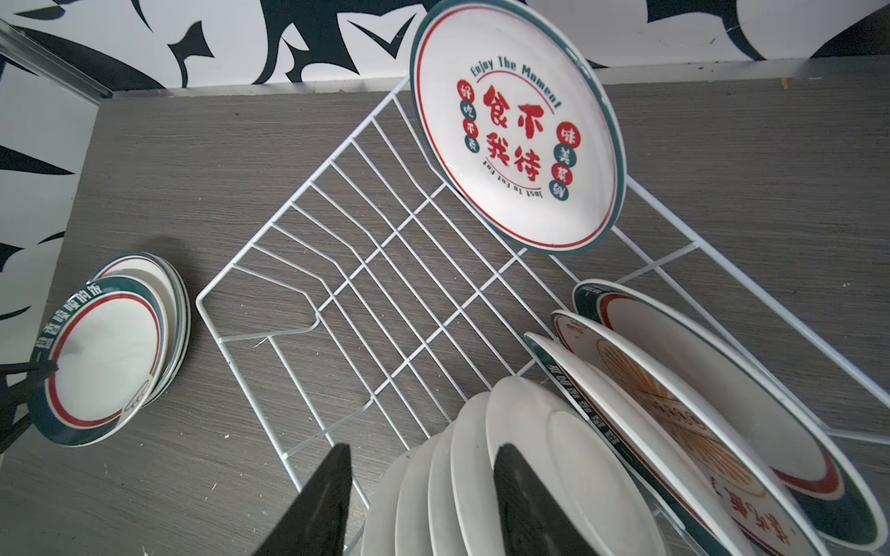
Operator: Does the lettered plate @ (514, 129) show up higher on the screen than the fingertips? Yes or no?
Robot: yes
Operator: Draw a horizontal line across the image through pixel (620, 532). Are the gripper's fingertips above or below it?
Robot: above
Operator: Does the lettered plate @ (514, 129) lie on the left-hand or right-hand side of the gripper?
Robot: right
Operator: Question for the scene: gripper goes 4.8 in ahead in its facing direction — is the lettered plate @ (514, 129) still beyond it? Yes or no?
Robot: yes
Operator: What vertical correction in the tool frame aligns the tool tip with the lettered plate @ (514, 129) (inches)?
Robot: up 3 in
